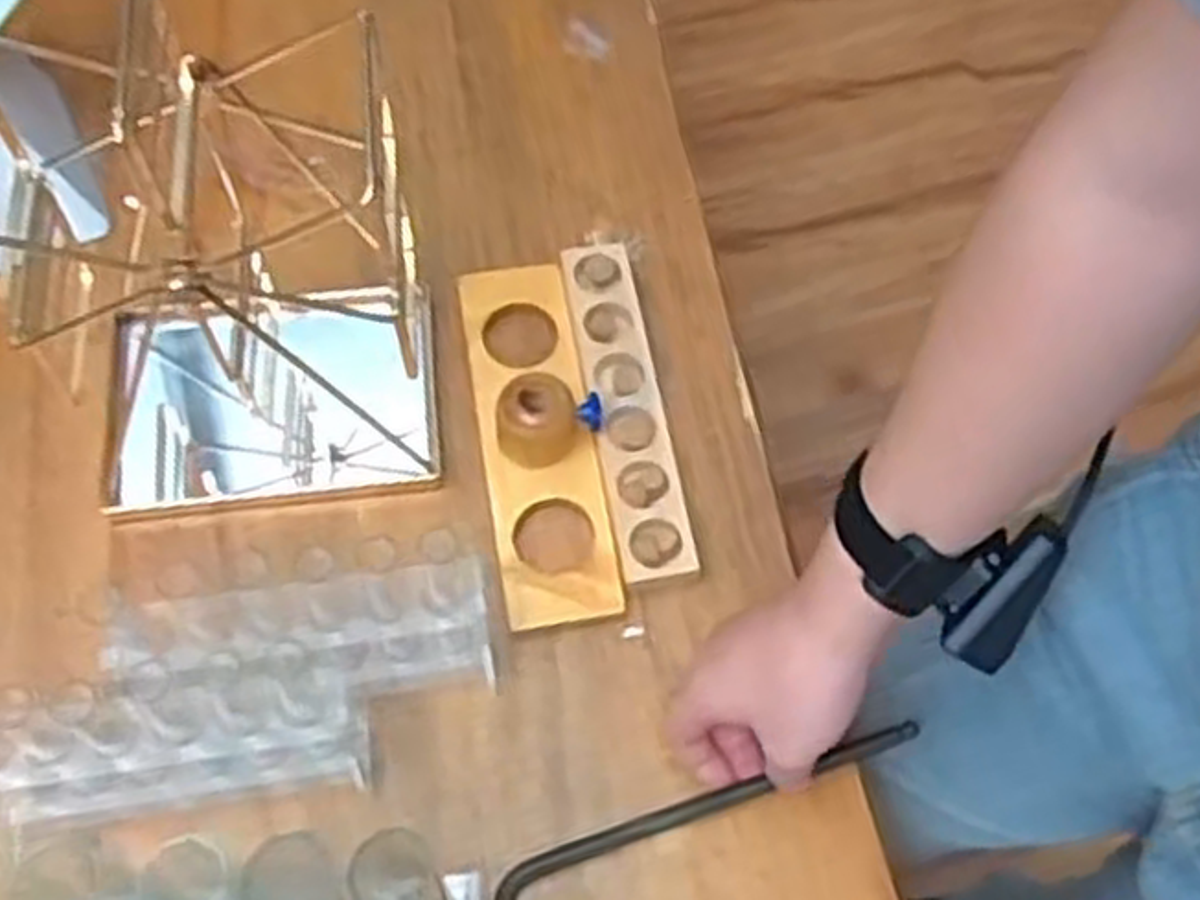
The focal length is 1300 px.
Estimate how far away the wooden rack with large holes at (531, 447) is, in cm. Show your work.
Edge pixels: (507, 268), (566, 625)
True size ≈ 21.2 cm
Size in pixels = √((566 − 507)² + (625 − 268)²) = 362 px
Distance = focal length × true size / size in pixels = 1300 × 21.2 / 362 = 76.1 cm
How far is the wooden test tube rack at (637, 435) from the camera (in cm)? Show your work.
Edge pixels: (594, 244), (663, 580)
True size ≈ 20.4 cm
Size in pixels = √((663 − 594)² + (580 − 244)²) = 343 px
Distance = focal length × true size / size in pixels = 1300 × 20.4 / 343 = 77.3 cm
